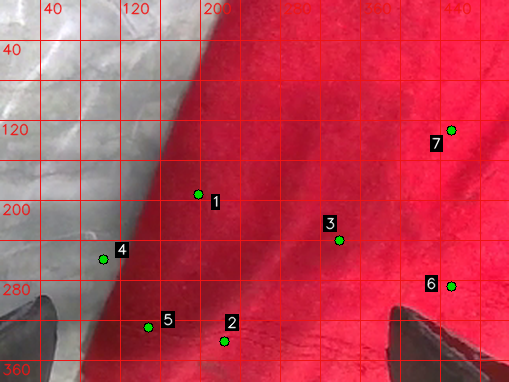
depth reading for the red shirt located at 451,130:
7 in
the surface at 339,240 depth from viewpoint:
7 in
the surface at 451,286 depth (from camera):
8 in
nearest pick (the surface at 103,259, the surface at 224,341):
the surface at 103,259
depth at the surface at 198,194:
6 in
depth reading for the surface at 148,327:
6 in
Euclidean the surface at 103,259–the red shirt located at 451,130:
4 in
